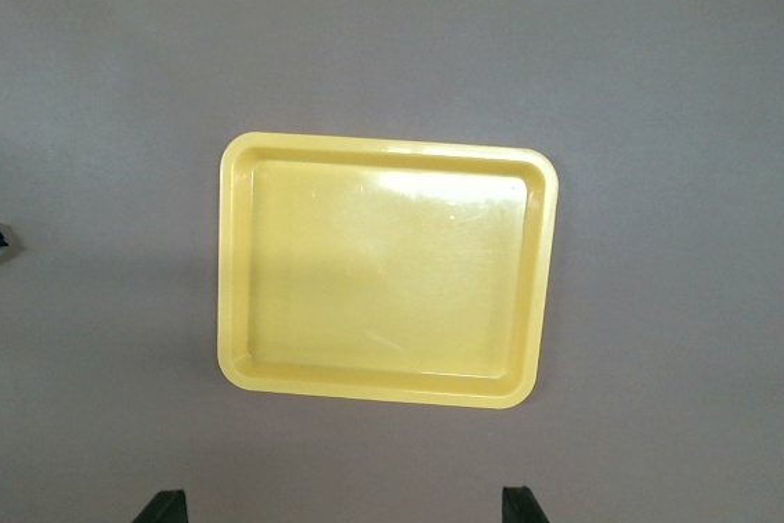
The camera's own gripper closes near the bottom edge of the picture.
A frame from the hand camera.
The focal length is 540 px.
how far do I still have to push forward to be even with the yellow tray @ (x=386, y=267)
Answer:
41 centimetres
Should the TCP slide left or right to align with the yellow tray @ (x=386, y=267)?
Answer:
right
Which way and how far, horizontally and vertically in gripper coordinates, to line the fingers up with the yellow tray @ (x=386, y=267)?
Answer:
right by 2 centimetres, then up by 5 centimetres
